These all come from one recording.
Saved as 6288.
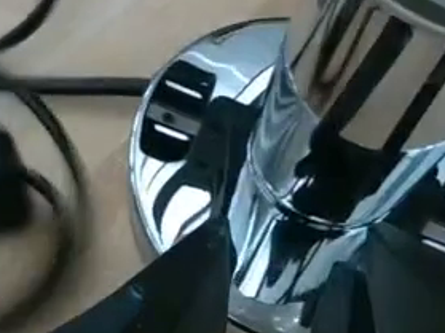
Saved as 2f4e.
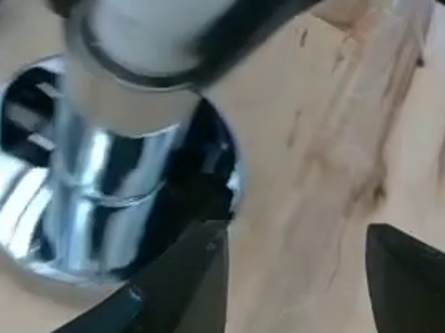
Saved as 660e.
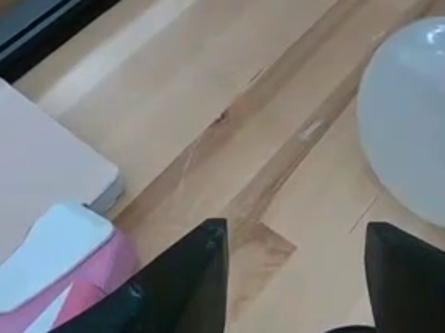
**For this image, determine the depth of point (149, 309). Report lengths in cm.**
6.8 cm

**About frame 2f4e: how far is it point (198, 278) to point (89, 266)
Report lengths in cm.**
10.6 cm

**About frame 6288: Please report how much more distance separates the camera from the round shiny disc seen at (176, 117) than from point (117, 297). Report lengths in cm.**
6.1 cm

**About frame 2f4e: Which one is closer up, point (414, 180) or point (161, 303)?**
Point (161, 303)

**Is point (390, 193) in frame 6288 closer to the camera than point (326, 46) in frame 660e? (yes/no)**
Yes

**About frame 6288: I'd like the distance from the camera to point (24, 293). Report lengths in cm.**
12.0 cm

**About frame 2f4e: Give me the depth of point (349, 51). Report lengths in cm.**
28.8 cm

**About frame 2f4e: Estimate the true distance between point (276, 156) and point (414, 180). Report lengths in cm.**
7.2 cm

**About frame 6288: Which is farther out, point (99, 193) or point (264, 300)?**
Point (99, 193)

